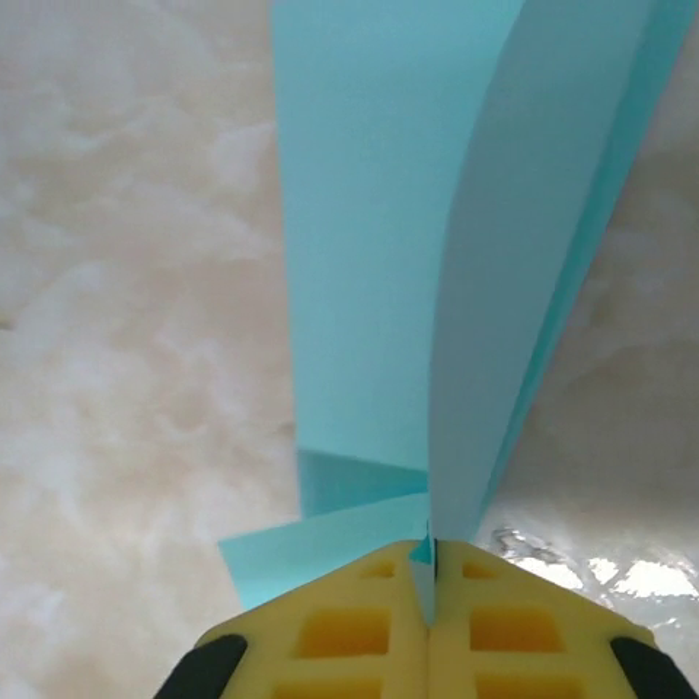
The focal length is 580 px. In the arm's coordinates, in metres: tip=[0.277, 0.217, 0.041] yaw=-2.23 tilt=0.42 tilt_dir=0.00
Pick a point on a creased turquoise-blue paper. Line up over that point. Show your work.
Creased turquoise-blue paper: at (460, 137)
Spot straight below the gripper: (468, 502)
Gap right in the picture ≈ -0.002 m
Gap up in the picture ≈ 0.076 m
Picture right, in the arm's axes = (cos(yaw), sin(yaw)) = (cos(-2.23), sin(-2.23)) = (-0.612, -0.790)
Picture up, in the arm's axes = (-sin(yaw), cos(yaw)) = (0.790, -0.612)
Move = gap right · picture right + gap up · picture up = -0.002 · (-0.612, -0.790) + 0.076 · (0.790, -0.612) = (0.061, -0.045) m
Goal = tip + move = (0.277, 0.217) + (0.061, -0.045) = (0.338, 0.172) m
Length of the move = √(0.061² + (-0.045)²) = 0.076 m
Lined up to begin with (within 0.02 m)? 0.076 ≥ 0.02, so no
